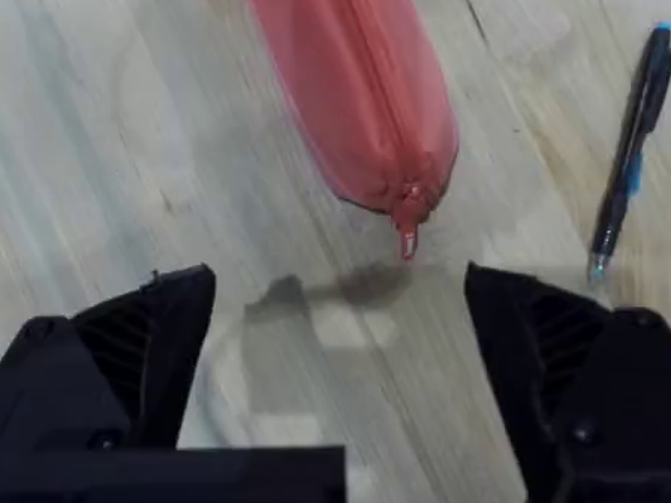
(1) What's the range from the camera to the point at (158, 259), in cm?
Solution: Roughly 33.5 cm from the viewpoint.
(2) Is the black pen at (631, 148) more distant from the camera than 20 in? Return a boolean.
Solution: false
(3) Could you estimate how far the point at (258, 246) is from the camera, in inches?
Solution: I'd estimate 12.9 in.
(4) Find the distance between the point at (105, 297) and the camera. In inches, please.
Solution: 13.3 in, roughly.
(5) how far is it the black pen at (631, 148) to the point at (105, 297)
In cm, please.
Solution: Somewhere around 31.8 cm.
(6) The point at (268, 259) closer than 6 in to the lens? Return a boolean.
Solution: false
